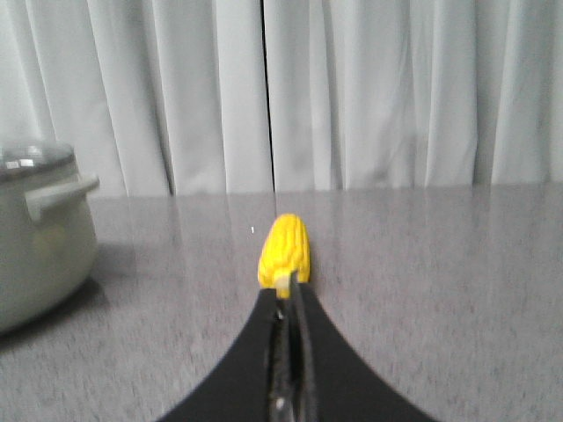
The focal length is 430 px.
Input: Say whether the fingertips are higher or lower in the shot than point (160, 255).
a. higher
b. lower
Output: b
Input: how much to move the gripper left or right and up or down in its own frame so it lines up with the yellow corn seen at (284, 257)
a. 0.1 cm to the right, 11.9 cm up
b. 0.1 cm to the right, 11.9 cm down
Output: b
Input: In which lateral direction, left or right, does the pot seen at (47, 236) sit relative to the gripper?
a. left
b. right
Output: a
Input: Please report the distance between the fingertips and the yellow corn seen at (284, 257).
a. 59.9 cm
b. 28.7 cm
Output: b
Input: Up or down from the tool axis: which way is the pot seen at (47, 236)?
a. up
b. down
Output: b
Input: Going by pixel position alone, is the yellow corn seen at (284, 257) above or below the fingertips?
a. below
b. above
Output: b
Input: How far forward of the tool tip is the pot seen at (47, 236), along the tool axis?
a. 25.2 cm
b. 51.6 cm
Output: a
